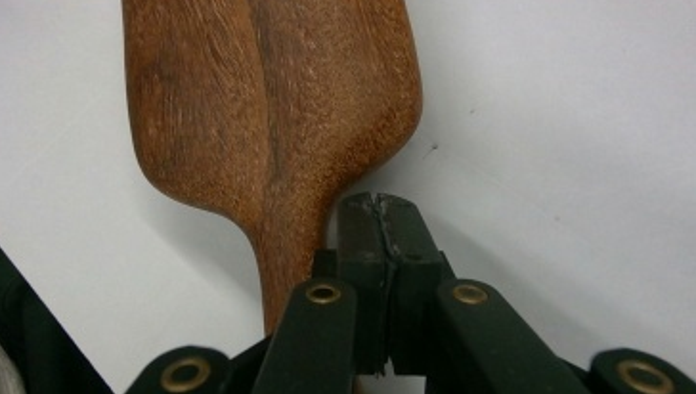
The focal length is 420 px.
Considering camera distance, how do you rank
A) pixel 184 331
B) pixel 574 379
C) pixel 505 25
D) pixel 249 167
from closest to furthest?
1. pixel 574 379
2. pixel 249 167
3. pixel 184 331
4. pixel 505 25

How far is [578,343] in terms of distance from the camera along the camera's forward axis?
109mm

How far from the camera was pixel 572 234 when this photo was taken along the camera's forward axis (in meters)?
0.119

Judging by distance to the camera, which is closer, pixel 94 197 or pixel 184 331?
pixel 184 331

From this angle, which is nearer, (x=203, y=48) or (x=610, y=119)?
(x=203, y=48)

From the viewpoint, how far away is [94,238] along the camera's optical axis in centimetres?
14.3

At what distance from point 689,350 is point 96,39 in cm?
23.3

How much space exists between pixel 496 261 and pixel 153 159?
0.098 metres

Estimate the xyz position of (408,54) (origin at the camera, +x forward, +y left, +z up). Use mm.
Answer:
(108, -16, 37)

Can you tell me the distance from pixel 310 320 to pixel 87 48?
0.177m

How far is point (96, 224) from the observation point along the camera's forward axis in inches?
5.69

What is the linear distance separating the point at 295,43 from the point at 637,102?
0.347 ft

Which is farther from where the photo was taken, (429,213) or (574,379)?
(429,213)

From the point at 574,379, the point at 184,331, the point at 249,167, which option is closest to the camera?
the point at 574,379

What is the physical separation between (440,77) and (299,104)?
6.3cm

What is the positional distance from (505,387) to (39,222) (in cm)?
16.5

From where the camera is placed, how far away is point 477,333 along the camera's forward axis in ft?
0.197

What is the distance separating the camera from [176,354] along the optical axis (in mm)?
57

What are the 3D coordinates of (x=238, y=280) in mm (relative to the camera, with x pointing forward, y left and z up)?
(129, 35, -26)

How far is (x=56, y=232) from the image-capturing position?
0.478 ft

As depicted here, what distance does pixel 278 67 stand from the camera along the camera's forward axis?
0.103m

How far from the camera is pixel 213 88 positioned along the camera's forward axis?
0.344ft

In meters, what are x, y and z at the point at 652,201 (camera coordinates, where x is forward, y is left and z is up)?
(0.118, -0.086, -0.001)
